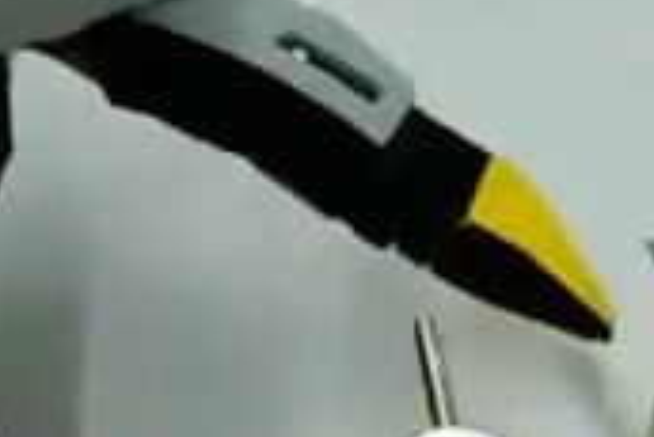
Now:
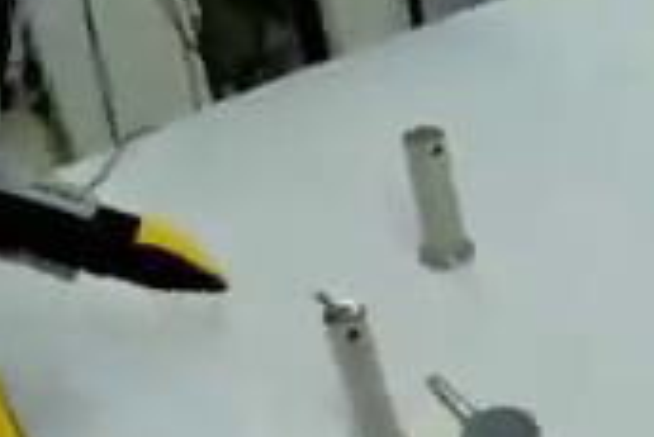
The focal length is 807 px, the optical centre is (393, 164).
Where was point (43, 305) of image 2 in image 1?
hidden
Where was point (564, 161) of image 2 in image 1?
out of view
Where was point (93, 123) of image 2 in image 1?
out of view
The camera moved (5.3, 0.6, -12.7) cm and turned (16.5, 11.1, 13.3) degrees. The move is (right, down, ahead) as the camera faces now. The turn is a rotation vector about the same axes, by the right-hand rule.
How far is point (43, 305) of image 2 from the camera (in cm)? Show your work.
In image 1: hidden, so can't triangulate
Depth by eye: about 41.4 cm
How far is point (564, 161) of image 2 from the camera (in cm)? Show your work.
In image 1: out of view, so can't triangulate
Depth by eye: about 44.7 cm
